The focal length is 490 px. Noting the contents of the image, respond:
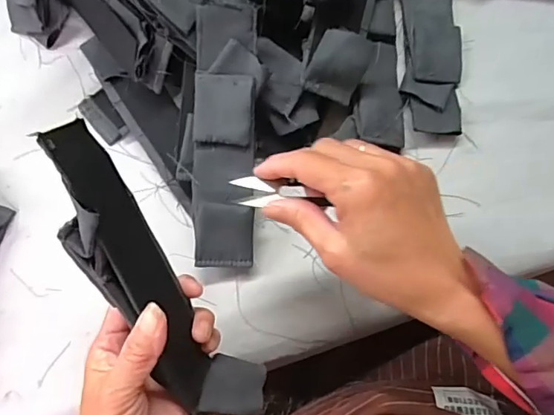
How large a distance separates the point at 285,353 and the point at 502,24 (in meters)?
0.356

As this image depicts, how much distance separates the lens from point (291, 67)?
402mm

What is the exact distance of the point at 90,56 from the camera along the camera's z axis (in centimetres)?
44.5

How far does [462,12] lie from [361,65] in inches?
5.32

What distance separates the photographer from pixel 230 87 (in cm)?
37.9

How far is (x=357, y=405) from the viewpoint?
14.55 inches

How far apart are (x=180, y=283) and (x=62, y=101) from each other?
0.229 meters

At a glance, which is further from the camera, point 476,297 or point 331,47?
point 331,47

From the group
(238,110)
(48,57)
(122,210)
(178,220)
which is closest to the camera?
(122,210)

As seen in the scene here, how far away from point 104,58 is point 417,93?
0.894 feet

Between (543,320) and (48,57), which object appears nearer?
(543,320)

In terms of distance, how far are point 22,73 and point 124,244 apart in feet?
0.865

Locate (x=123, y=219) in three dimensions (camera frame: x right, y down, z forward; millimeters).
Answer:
(-88, 7, 289)

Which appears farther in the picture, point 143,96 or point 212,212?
point 143,96

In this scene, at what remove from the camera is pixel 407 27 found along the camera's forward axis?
0.435 m

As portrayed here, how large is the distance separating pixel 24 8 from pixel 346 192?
1.173ft

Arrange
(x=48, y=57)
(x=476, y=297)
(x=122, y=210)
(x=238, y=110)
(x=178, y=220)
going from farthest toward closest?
1. (x=48, y=57)
2. (x=178, y=220)
3. (x=238, y=110)
4. (x=122, y=210)
5. (x=476, y=297)

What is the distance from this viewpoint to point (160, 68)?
15.80 inches

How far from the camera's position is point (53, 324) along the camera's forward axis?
0.411 m

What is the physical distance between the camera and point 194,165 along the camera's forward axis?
0.393 m

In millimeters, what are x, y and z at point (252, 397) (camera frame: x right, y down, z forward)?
(-17, 134, 338)

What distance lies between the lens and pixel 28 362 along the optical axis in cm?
40.3

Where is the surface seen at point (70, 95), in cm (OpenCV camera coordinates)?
(-18.2, -9.9, 45.3)
